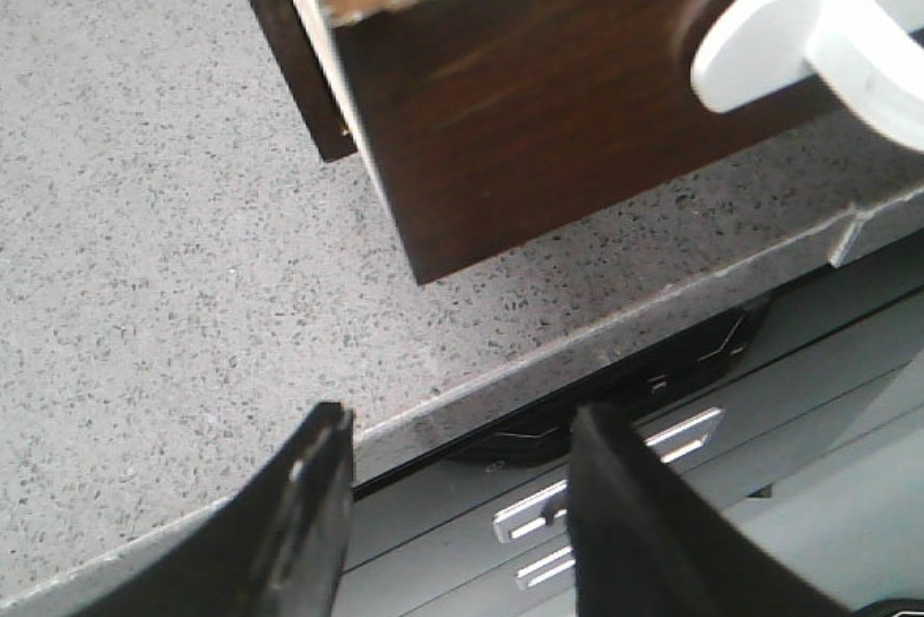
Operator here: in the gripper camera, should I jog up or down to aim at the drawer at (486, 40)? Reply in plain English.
It's up.
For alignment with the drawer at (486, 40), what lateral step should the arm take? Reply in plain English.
That's 0.4 cm right.
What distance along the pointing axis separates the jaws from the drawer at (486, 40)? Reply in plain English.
Something like 1.1 cm.
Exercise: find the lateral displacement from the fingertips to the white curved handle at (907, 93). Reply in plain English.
My estimate is 6.4 cm right.
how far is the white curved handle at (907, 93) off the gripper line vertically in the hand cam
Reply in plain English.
5.2 cm up relative to the gripper axis.
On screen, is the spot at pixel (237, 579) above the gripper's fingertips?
No.
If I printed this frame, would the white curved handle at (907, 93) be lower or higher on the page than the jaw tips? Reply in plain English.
The white curved handle at (907, 93) is higher in the frame.
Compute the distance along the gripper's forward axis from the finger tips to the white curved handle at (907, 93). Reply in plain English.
1.3 cm or so.
